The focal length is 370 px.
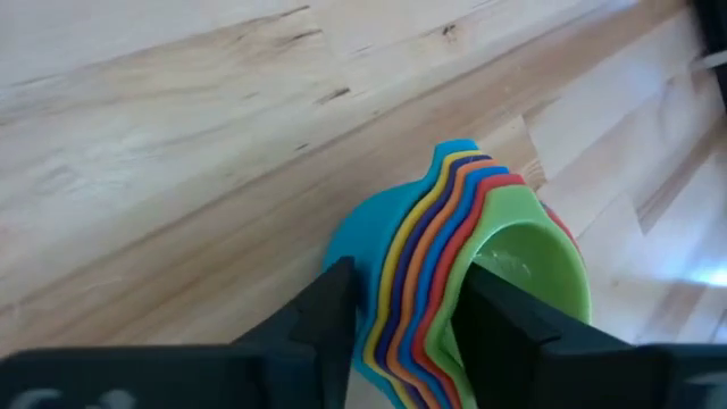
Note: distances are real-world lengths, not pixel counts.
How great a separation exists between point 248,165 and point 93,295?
5.8 centimetres

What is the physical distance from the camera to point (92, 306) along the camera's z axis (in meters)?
0.105

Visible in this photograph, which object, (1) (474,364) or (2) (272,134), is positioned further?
(2) (272,134)

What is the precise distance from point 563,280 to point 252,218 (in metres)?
0.101

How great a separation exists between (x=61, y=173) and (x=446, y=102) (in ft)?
0.467

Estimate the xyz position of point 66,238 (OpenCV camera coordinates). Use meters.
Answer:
(-0.084, 0.008, 0.102)

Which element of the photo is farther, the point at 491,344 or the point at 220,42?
the point at 220,42

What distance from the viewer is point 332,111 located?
0.135 meters

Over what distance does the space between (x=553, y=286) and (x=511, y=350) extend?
0.192ft

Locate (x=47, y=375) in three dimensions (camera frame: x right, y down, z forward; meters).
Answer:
(-0.032, 0.017, 0.036)

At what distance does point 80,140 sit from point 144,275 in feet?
0.140

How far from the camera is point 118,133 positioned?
0.349 feet

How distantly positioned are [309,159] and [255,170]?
19 mm

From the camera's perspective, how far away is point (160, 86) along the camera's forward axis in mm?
110

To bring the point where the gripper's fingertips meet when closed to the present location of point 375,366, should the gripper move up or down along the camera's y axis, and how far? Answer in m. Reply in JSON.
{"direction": "down", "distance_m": 0.022}

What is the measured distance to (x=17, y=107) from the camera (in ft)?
0.318

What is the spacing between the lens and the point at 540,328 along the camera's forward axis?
0.063m

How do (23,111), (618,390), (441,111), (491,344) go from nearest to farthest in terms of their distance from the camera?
1. (618,390)
2. (491,344)
3. (23,111)
4. (441,111)

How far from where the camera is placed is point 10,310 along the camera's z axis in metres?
0.098

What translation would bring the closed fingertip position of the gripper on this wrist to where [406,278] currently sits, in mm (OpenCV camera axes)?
(0, -1, -17)

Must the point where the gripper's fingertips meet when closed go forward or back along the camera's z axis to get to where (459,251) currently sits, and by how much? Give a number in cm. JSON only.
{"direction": "back", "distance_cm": 2.1}

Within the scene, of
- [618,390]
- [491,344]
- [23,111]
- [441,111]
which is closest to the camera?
[618,390]

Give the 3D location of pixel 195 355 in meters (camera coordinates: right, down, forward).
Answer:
(-0.017, 0.014, 0.035)

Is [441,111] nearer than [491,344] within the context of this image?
No

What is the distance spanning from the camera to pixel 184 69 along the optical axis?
112 millimetres

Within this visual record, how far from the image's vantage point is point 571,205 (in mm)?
217

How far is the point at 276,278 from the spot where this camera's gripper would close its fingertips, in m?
0.044
